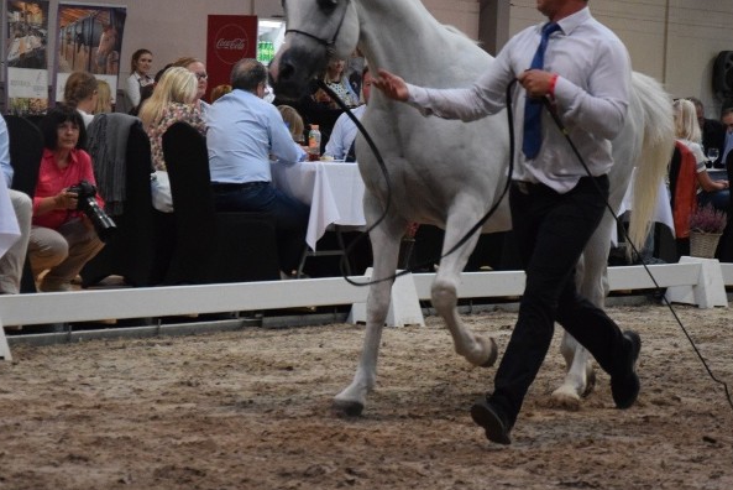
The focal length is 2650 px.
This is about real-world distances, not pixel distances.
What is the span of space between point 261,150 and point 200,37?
51.8 feet

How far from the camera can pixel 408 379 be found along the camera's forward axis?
38.8 ft

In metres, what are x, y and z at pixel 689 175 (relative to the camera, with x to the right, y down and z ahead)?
(2.41, -0.52, 19.79)

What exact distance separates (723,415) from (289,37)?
7.37ft

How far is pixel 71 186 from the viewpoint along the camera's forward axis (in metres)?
14.9

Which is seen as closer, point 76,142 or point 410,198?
point 410,198

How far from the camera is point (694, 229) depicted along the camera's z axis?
19585 millimetres

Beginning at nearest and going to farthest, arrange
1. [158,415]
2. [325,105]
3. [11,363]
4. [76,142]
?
[158,415] < [11,363] < [76,142] < [325,105]

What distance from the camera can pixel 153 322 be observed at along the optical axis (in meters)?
14.6

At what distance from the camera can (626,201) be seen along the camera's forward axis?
17576mm

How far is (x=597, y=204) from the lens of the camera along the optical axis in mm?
8973

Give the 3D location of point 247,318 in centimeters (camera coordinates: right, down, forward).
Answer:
(-69, 43, 1530)

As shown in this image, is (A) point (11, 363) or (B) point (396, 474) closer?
(B) point (396, 474)

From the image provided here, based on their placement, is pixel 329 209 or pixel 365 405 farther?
pixel 329 209

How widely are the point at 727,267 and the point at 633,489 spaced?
11365 millimetres

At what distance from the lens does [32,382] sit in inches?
433

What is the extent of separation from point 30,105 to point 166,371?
1303 centimetres

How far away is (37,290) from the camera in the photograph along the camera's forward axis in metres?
15.1

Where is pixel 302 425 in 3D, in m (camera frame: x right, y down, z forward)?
(-0.23, 0.65, 9.50)

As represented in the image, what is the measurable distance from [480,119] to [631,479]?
237 centimetres

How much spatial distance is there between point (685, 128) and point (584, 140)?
1248 cm

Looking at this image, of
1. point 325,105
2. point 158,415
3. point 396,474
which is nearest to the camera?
point 396,474

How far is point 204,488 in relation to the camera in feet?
24.3
